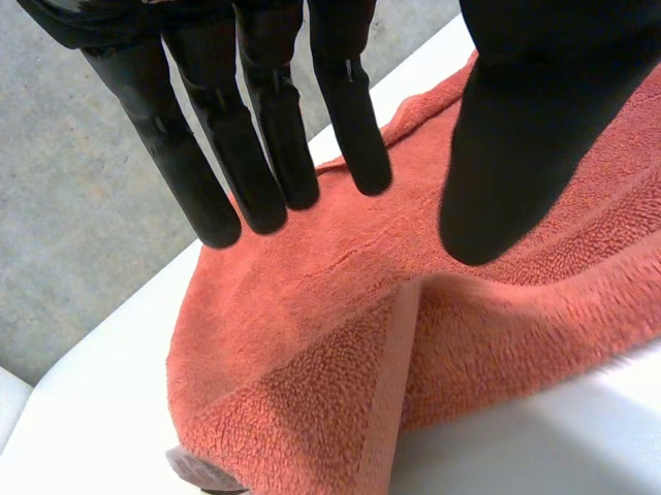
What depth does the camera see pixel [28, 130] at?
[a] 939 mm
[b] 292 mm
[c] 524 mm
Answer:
c
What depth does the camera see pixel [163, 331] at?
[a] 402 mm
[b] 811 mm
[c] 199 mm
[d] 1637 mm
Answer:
a
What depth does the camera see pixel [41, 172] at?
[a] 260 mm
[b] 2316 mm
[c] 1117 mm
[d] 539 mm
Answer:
d
